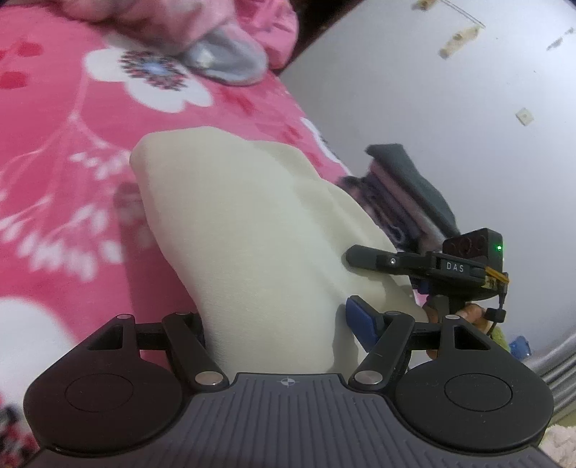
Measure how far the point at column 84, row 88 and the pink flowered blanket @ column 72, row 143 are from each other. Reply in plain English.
The distance is about 11.3 cm.
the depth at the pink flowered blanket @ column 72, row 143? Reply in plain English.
Around 17.3 cm.
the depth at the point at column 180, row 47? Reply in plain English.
I'd estimate 37.0 cm.
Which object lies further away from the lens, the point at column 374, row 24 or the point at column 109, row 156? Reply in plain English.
The more distant is the point at column 374, row 24.
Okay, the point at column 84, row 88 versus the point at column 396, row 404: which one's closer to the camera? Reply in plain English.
Looks like the point at column 396, row 404.
